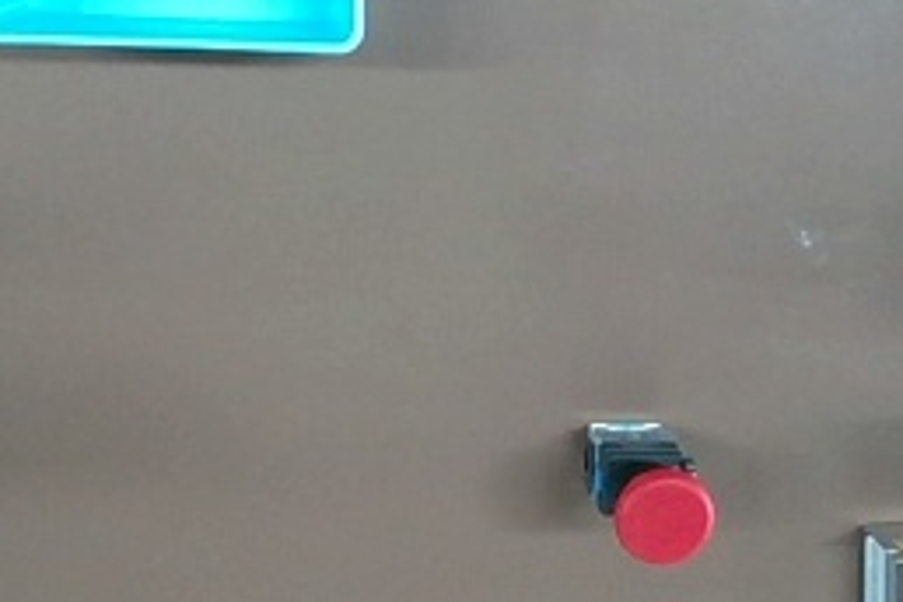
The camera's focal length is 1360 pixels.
check: width of the red button seen at 663,516 < 50 mm? True or false?
True
Say the depth of the red button seen at 663,516. (in mm)
Roughly 518 mm from the viewpoint.
